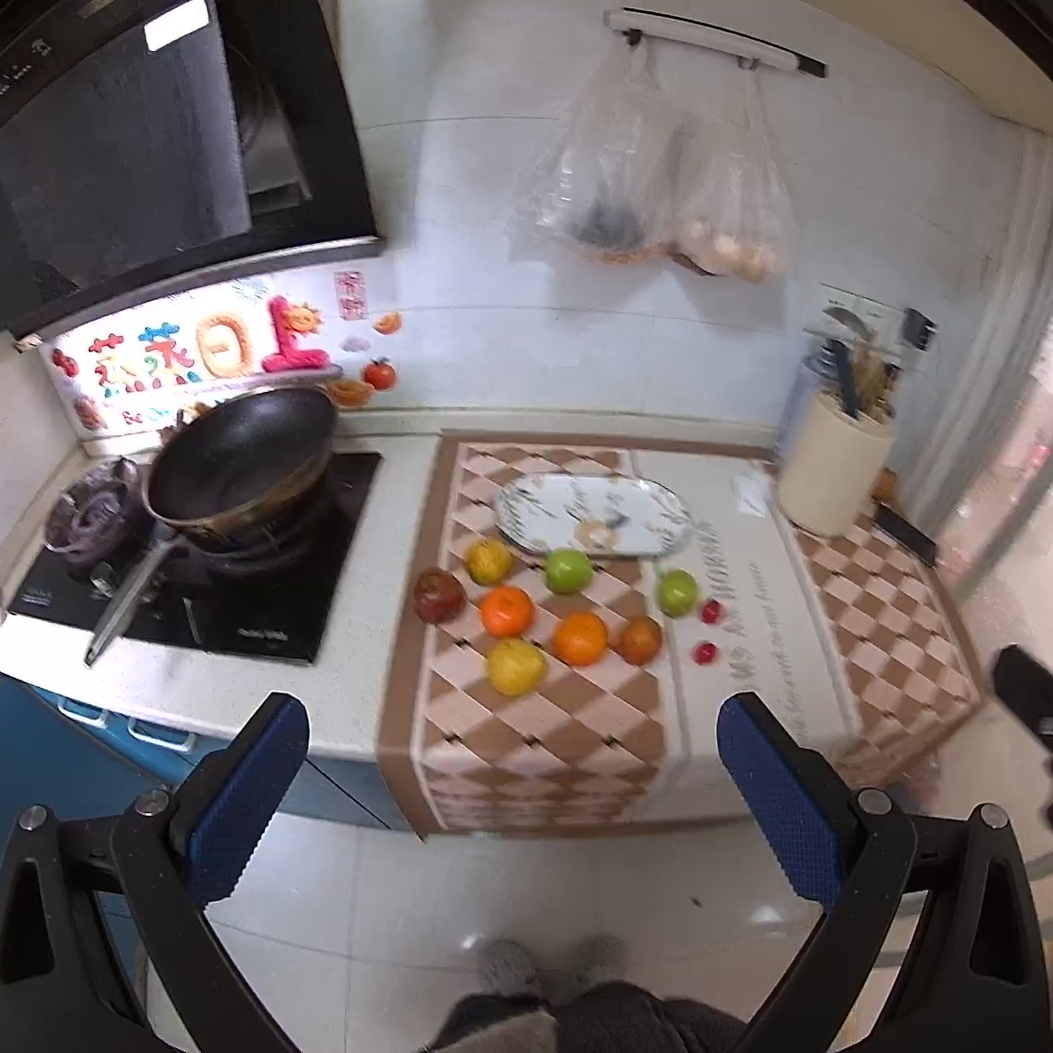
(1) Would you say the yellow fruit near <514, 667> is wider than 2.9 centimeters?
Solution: yes
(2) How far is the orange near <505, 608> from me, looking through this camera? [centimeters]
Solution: 56.1 centimeters
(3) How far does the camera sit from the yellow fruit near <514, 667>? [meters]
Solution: 0.504 meters
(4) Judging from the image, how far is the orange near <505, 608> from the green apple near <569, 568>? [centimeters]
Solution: 9.4 centimeters
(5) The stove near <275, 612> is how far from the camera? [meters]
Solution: 0.596 meters
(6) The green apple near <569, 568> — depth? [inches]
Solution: 23.4 inches
